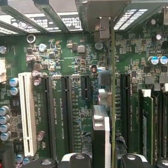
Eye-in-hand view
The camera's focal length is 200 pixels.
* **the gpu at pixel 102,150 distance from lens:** 12.4 centimeters
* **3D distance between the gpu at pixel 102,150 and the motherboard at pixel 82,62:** 10.6 centimeters
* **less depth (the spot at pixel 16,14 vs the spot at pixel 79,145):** the spot at pixel 16,14
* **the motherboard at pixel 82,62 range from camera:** 20.8 centimeters
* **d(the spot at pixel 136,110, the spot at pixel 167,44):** 7.5 centimeters
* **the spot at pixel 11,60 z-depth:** 20.9 centimeters
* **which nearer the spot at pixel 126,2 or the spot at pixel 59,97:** the spot at pixel 126,2
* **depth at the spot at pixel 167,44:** 19.5 centimeters
